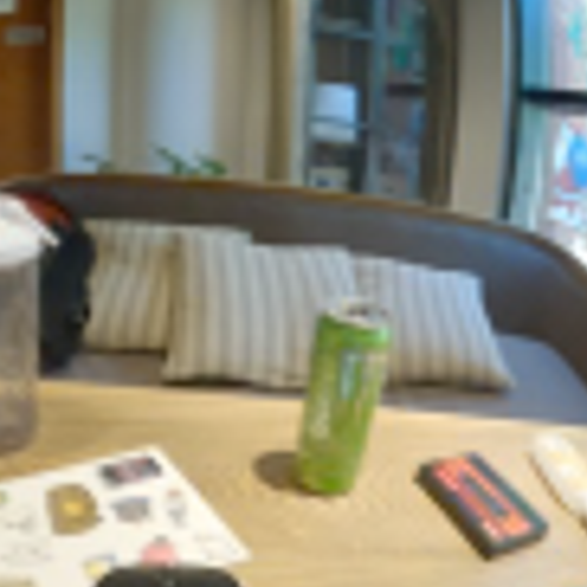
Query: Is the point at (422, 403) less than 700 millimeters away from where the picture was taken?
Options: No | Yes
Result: No
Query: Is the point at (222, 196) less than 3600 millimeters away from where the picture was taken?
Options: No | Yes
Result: Yes
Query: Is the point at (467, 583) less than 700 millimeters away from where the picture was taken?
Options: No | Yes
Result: Yes
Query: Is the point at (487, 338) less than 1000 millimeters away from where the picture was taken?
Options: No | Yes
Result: No
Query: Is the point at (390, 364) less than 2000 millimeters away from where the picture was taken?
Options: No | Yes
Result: Yes
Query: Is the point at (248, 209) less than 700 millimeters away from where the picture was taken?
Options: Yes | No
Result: No
